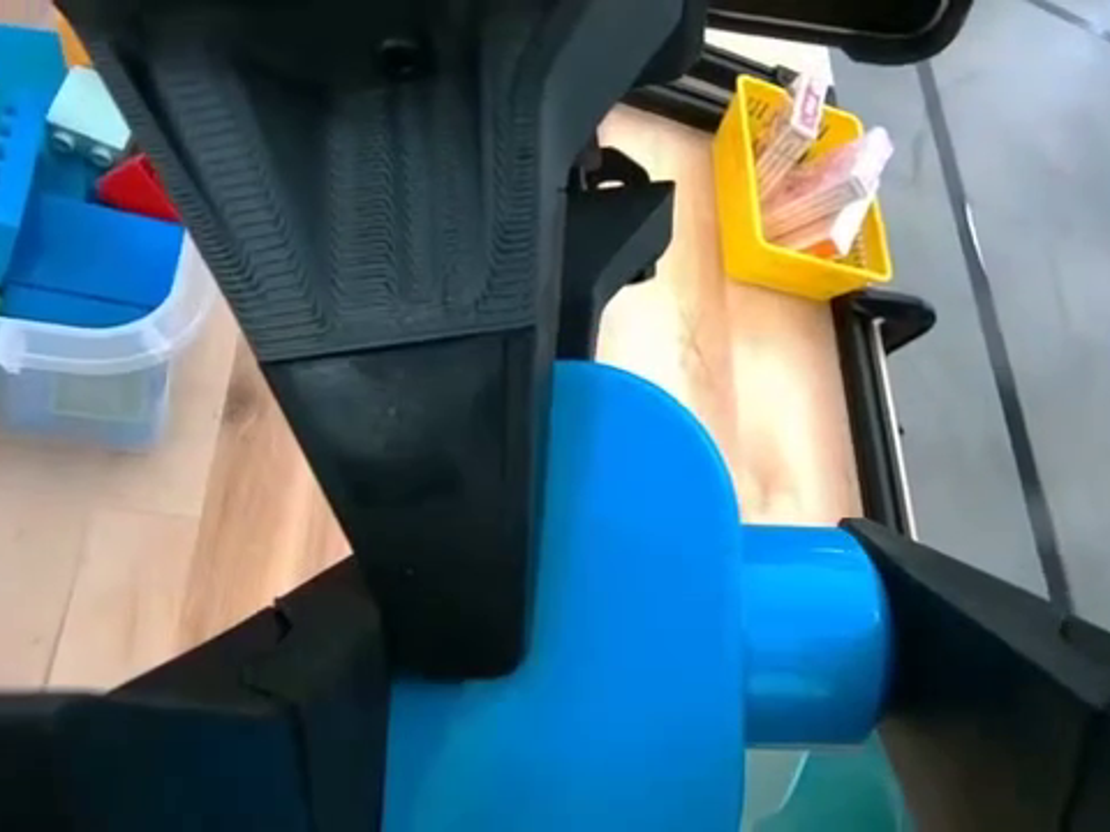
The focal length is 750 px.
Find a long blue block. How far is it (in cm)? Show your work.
Location: (95, 253)
Endpoints: (88, 296), (106, 208)
Apparent size = √((106 − 88)² + (296 − 208)²) = 90 px
Actual size ≈ 3.8 cm
Depth = focal length × actual size / apparent size = 750 × 3.8 / 90 = 31.7 cm
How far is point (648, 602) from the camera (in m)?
0.078
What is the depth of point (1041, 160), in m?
2.662
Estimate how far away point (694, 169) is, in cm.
57.6
